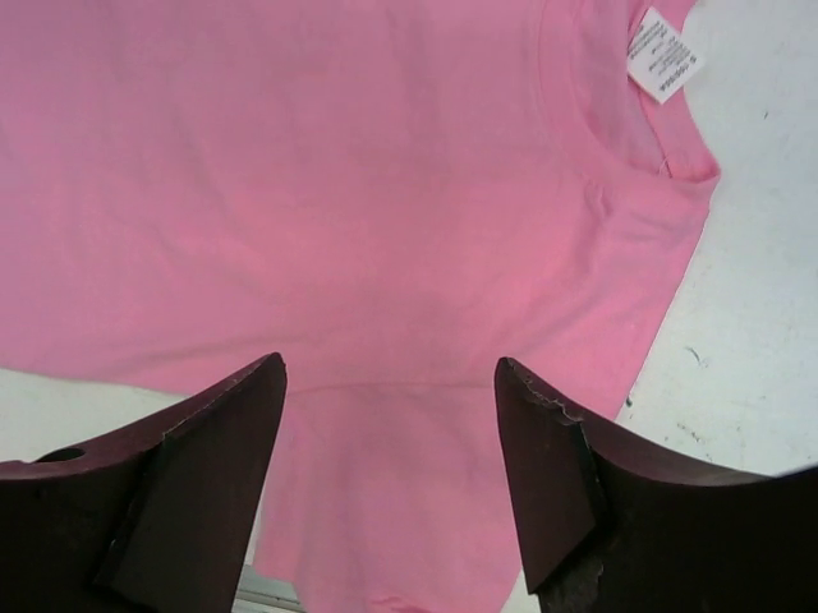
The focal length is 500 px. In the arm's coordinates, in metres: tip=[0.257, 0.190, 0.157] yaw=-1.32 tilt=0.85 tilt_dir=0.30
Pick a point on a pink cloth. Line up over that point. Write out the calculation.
Pink cloth: pixel (396, 194)
Spot straight below the gripper: (412, 333)
Gap right in the image: about -0.009 m
Gap up in the image: about 0.079 m
Image right, in the arm's axes = (cos(yaw), sin(yaw)) = (cos(-1.32), sin(-1.32)) = (0.248, -0.969)
Image up, in the arm's axes = (-sin(yaw), cos(yaw)) = (0.969, 0.248)
Move = gap right * image right + gap up * image up = -0.009 * (0.248, -0.969) + 0.079 * (0.969, 0.248) = (0.074, 0.028) m
Target = tip + move = (0.257, 0.190) + (0.074, 0.028) = (0.331, 0.218) m
Distance to move = sqrt(0.074^2 + 0.028^2) = 0.079 m
Lined up before moving (within 0.02 m)? 0.079 >= 0.02, so no
